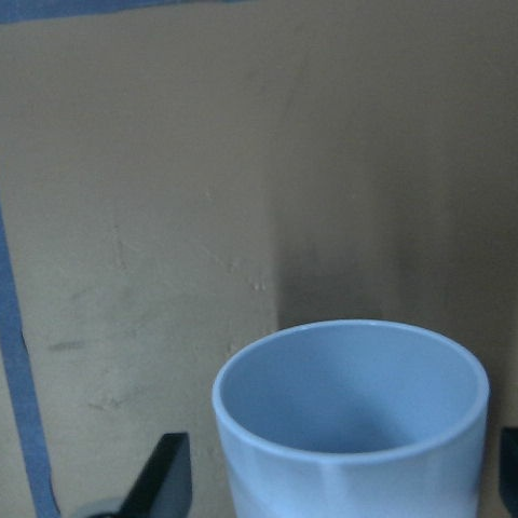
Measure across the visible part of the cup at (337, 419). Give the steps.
Physical size ~ 7.4 cm
Endpoints: (217, 419), (485, 419)
Size in the image = 485 - 217 = 268 px
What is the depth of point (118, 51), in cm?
17.1
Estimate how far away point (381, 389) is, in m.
0.182
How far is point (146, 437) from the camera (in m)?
0.197
